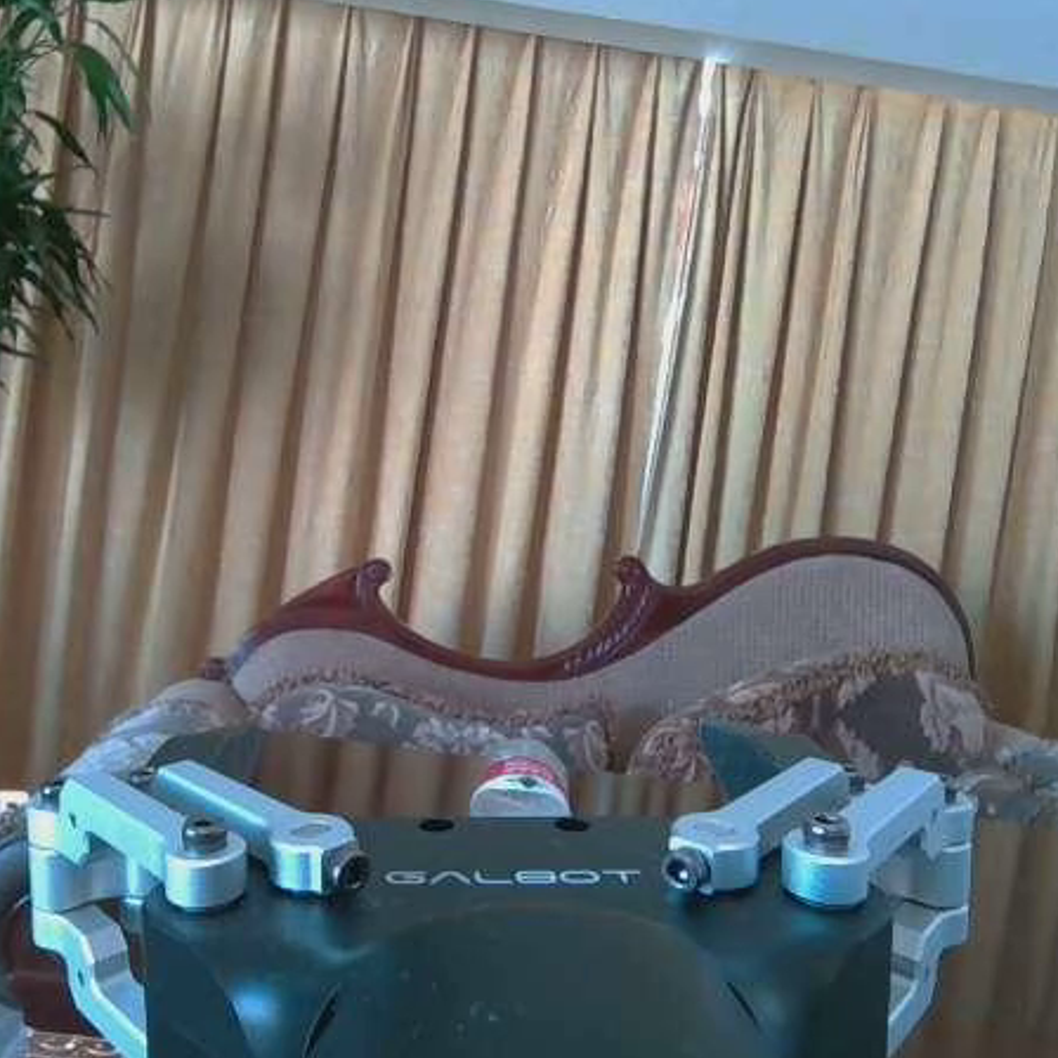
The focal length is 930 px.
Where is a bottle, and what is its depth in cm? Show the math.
Location: (523, 782)
Edges: (482, 778), (565, 778)
Apparent size = 565 - 482 = 83 px
Real size: about 5.7 cm
Distance = focal length * real size / apparent size = 930 * 5.7 / 83 = 63.9 cm
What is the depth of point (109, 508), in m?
2.534
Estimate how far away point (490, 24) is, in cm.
252.9
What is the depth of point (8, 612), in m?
2.505
